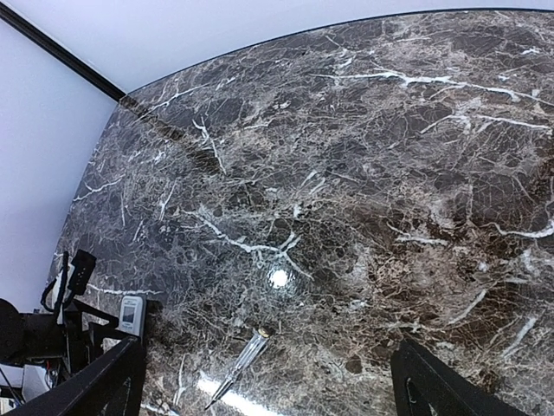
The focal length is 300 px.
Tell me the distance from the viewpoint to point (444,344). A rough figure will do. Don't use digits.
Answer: One hundred ninety-seven millimetres.
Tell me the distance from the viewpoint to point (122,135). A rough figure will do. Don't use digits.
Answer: Six hundred seventy millimetres.
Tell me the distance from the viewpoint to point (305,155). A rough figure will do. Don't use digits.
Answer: Three hundred forty-five millimetres.
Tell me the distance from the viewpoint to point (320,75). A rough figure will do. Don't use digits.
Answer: Three hundred eighty-three millimetres.
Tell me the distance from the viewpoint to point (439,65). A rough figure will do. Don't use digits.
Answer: Two hundred ninety millimetres.
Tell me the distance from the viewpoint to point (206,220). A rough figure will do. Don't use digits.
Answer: Three hundred ninety-one millimetres.
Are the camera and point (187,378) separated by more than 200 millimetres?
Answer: Yes.
